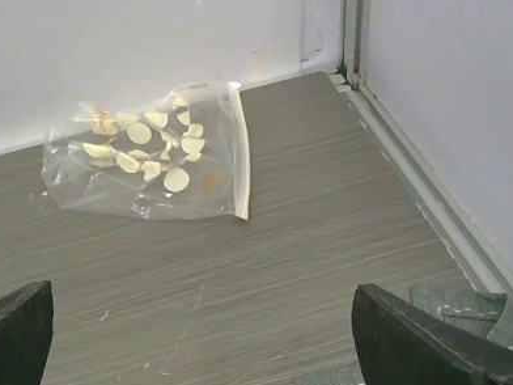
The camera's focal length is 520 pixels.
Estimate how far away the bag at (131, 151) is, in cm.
64.6
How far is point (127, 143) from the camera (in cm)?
61.6
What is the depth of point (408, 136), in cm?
59.8
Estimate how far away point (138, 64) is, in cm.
67.9
